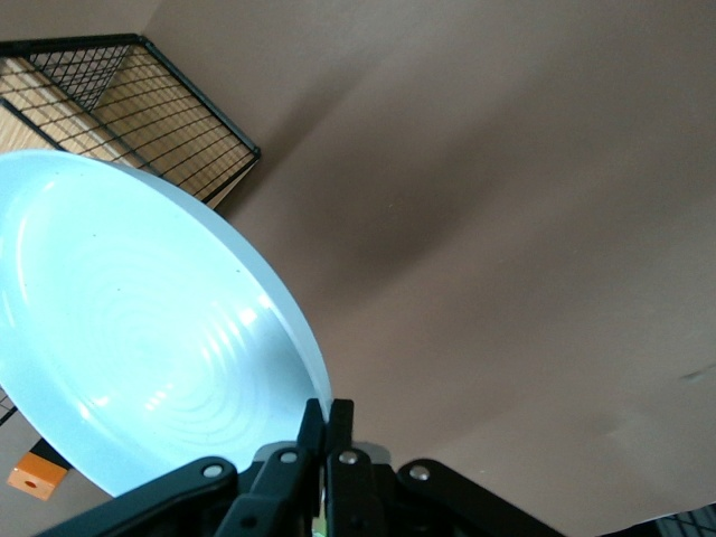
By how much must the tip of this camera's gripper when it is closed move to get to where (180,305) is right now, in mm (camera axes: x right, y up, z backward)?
(-61, 46, -8)

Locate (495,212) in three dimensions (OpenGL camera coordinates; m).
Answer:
(0.141, 0.061, -0.456)

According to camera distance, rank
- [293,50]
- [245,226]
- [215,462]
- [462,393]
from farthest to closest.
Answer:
[462,393], [245,226], [293,50], [215,462]

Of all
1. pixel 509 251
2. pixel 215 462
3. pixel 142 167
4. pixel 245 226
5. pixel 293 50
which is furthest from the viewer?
pixel 245 226

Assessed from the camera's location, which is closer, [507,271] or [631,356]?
[507,271]

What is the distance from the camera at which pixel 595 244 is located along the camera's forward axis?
457 millimetres

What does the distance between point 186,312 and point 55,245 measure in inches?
2.35

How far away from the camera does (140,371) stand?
0.198 m

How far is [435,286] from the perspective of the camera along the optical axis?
0.514 m

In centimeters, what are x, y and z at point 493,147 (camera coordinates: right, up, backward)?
(13.0, 12.0, -42.1)

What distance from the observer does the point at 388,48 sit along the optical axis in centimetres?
39.1

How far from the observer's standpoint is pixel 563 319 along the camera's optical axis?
51.2 centimetres

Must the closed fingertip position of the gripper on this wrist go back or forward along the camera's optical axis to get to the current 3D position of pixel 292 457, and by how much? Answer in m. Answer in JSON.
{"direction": "back", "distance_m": 0.046}

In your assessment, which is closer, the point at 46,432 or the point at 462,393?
the point at 46,432

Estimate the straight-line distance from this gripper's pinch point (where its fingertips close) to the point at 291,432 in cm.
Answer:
2.5

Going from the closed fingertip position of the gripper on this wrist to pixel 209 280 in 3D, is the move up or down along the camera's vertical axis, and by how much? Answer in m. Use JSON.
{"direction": "up", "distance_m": 0.056}

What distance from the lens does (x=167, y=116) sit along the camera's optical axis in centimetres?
37.5

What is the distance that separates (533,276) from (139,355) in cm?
41.8

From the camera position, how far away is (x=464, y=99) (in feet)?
1.321

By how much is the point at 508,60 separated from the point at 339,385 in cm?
46.1

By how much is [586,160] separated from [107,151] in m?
0.411

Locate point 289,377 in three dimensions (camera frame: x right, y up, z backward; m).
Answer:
(-0.028, -0.042, -0.167)

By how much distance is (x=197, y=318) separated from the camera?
0.173m

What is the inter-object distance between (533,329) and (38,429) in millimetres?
484

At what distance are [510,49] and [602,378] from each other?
0.416 m

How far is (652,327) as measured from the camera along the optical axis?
1.640 ft

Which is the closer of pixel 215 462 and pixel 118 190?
pixel 215 462
